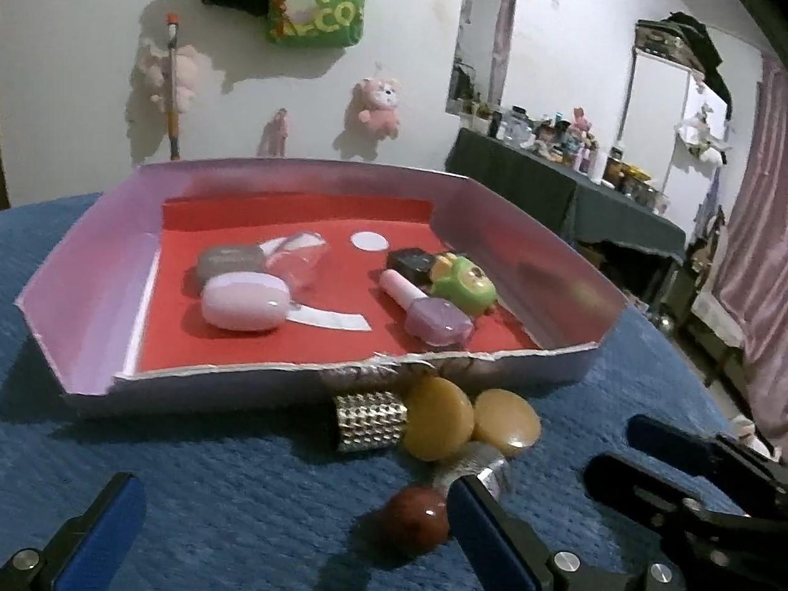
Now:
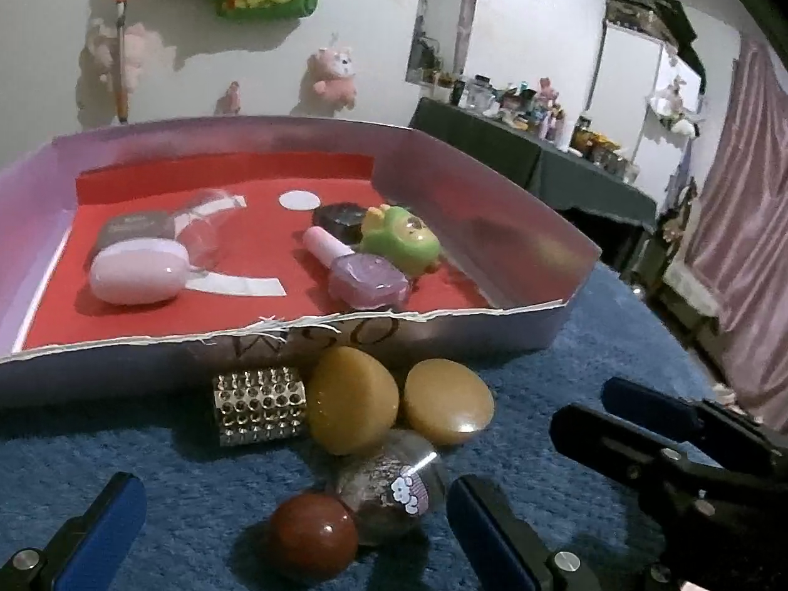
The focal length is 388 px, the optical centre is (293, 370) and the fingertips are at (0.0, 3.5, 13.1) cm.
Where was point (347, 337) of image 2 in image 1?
[437, 370]
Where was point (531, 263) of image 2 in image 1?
[570, 308]
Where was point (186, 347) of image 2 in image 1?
[320, 373]
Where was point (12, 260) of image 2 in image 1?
[113, 279]
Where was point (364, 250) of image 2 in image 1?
[434, 294]
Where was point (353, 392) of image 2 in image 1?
[442, 412]
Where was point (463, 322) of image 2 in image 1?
[520, 361]
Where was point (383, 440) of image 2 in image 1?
[465, 449]
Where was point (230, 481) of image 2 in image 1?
[342, 480]
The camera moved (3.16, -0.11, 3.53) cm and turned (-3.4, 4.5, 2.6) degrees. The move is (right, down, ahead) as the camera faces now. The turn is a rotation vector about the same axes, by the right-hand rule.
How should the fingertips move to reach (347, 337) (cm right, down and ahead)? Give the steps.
In image 1: (437, 370)
Lens distortion: too large to triangulate
Depth by eye ≈ 13.1 cm
Right of the camera = (x − centre x) × depth ÷ focal length = (347 − 293) × 13.1 ÷ 388 = 1.8 cm
Down from the camera = (y − centre y) × depth ÷ focal length = (337 − 370) × 13.1 ÷ 388 = -1.1 cm
Offset = (right, down, depth) − fingertips = (1.8, -1.1, 13.1) − (0.0, 3.5, 13.1) = (1.8, -4.6, 0.0) cm
If I closed now, would that point be between the fingertips? no
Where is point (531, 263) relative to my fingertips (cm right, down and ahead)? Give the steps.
In image 1: (570, 308)
Lens distortion: too large to triangulate
Depth by eye ≈ 19.9 cm
Right of the camera ≈ 14.6 cm
Down from the camera ≈ -6.6 cm
Offset = (right, down, depth) − fingertips = (14.6, -6.6, 19.9) − (0.0, 3.5, 13.1) = (14.6, -10.1, 6.8) cm
If I closed now, would that point be between the fingertips? no
